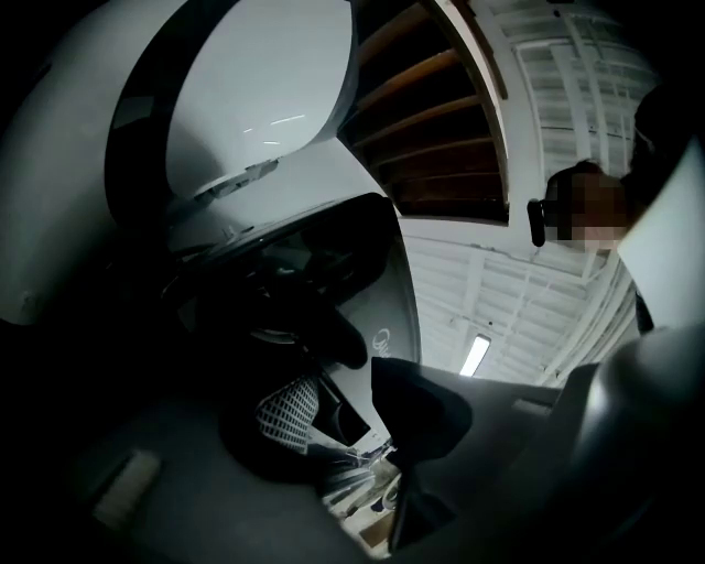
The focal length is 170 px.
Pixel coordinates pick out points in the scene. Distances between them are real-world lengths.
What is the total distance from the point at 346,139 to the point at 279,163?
0.689 meters

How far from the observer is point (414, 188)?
1563mm

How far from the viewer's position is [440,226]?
155.2 centimetres

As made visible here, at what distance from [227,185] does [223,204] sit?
42.7cm

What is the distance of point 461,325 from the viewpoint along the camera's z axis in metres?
1.995

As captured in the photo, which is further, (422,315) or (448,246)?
(422,315)

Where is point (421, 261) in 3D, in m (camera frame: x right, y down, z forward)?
(1.073, -0.272, 2.331)

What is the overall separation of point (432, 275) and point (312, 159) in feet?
6.944

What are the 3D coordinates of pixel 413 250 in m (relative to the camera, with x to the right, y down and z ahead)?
(0.960, -0.436, 2.345)

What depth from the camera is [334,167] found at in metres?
1.413

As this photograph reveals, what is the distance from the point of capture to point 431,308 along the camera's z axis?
8.699 ft

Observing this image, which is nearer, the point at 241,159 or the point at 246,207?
the point at 241,159

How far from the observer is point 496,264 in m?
1.450

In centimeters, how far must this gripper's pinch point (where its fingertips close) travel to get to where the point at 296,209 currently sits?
154.2

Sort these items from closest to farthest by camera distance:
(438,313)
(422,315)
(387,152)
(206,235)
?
(206,235) < (387,152) < (438,313) < (422,315)

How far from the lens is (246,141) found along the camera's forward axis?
7.33 inches

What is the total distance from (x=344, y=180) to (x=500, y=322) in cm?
251.2

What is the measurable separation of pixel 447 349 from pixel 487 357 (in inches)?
31.36

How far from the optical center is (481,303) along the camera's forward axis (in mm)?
1797

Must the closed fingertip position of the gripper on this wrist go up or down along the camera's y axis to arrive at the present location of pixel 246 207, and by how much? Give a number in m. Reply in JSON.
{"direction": "up", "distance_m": 0.639}

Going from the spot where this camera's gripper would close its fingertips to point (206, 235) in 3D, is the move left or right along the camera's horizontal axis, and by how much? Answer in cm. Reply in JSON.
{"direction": "left", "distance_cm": 110.0}

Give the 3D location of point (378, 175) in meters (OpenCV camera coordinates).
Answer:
(0.324, -1.140, 1.626)

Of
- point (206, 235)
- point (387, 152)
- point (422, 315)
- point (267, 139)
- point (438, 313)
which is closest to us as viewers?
point (267, 139)

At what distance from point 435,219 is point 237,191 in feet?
6.080

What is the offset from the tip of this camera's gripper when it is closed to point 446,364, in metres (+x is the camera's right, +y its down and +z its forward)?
(2.042, 1.710, 2.859)

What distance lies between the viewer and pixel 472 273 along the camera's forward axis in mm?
1559

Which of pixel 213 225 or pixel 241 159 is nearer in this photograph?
pixel 241 159
